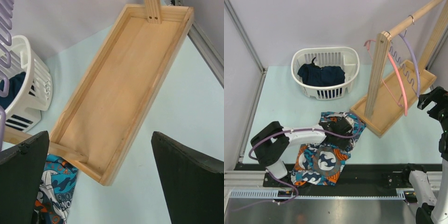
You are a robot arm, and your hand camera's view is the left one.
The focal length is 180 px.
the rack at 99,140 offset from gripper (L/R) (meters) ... 0.004 left
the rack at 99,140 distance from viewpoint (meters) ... 0.551
